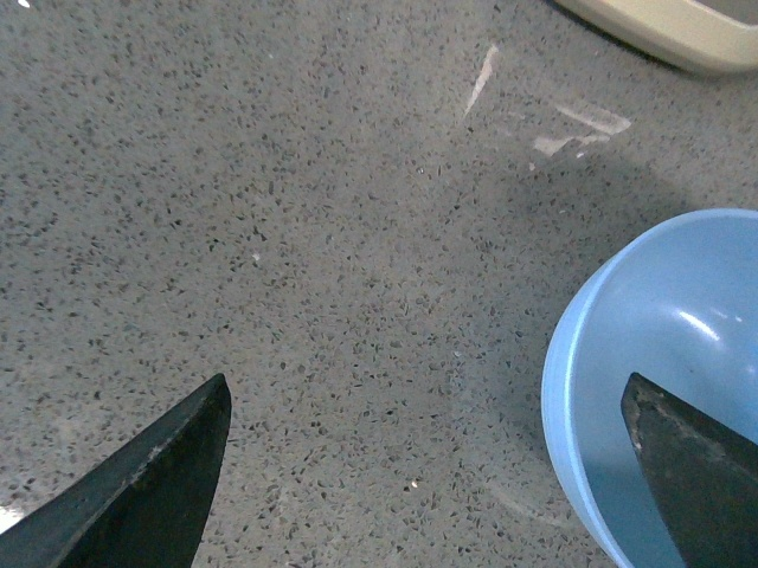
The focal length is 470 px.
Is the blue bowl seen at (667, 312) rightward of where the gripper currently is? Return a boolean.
True
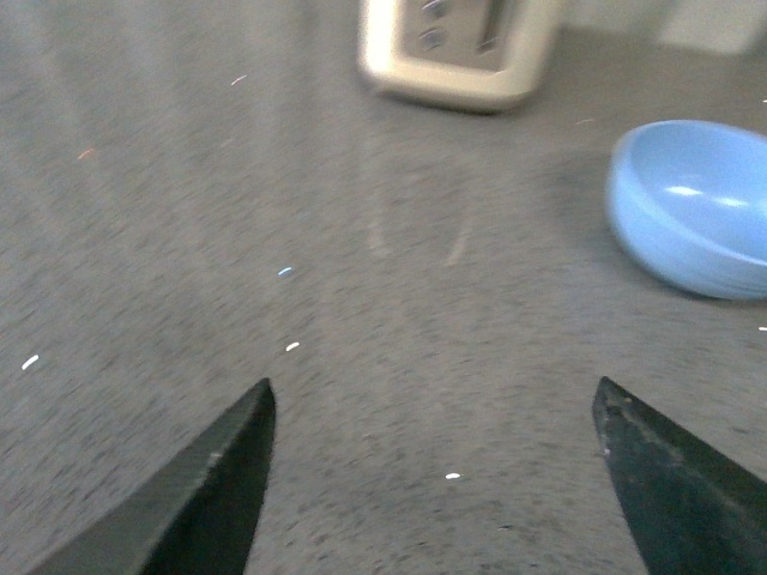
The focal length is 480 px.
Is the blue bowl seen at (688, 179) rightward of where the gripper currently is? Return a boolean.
True
